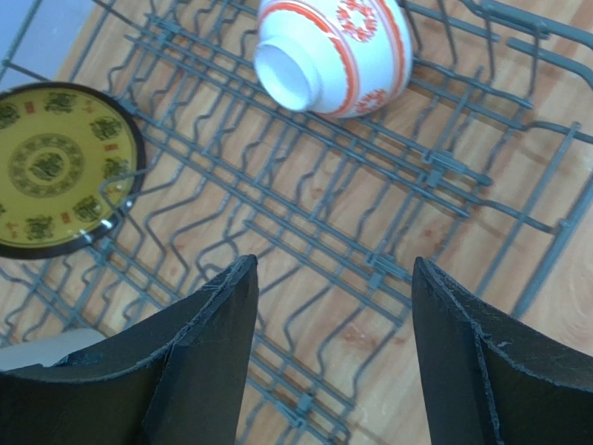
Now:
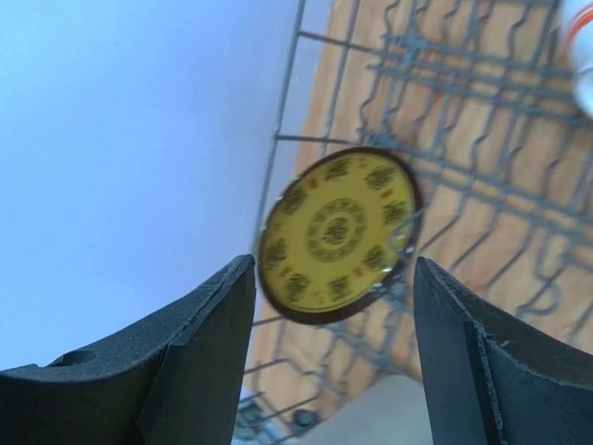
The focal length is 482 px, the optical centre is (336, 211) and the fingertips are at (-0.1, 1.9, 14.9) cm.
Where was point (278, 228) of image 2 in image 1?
out of view
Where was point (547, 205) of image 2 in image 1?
[243, 179]
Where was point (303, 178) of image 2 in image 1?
[16, 94]
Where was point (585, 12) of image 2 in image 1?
[267, 6]
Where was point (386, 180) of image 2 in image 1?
[112, 133]
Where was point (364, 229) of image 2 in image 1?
[80, 175]
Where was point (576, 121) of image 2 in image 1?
[275, 113]
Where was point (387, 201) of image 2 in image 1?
[110, 155]
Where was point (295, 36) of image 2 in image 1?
out of view
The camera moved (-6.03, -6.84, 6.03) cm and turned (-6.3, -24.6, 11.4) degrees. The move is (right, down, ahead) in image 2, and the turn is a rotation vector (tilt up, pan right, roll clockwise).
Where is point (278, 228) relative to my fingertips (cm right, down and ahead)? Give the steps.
Same point in image 1: out of view, so can't triangulate
Depth: about 34.8 cm
Right of the camera = (x - centre x) * depth / focal length = (278 - 336) * 34.8 / 482 = -4.2 cm
Down from the camera = (y - centre y) * depth / focal length = (228 - 211) * 34.8 / 482 = 1.2 cm
Offset = (right, down, depth) - fingertips = (-4.2, 1.2, 34.8) - (-0.1, 1.9, 14.9) = (-4.1, -0.7, 19.9) cm
Would the fingertips close on that exact spot? no
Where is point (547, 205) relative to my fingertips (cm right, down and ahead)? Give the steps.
Same point in image 1: (243, 179)
Lens distortion: small
With the camera's turn undone = (243, 179) rotated by (6.3, 24.6, -11.4) degrees = (442, 123)
Disparity in x = 442 - 547 = -105 px
Pixels from centre = 442 - 336 = 106 px
Depth = (focal length * move right - pixels from centre * move ahead) / disparity = (482 * (-6.03) - 106 * 6.03) / (-105) = (-2906.46 - 639.18) / (-105) = -3545.64 / (-105) = 33.8 cm
Right of the camera = (x - centre x) * depth / focal length = (547 - 336) * 33.8 / 482 = 14.8 cm
Down from the camera = (y - centre y) * depth / focal length = (205 - 211) * 33.8 / 482 = -0.4 cm
Offset = (right, down, depth) - fingertips = (14.8, -0.4, 33.8) - (-0.1, 1.9, 14.9) = (14.9, -2.3, 18.9) cm
Would the fingertips close on that exact spot? no
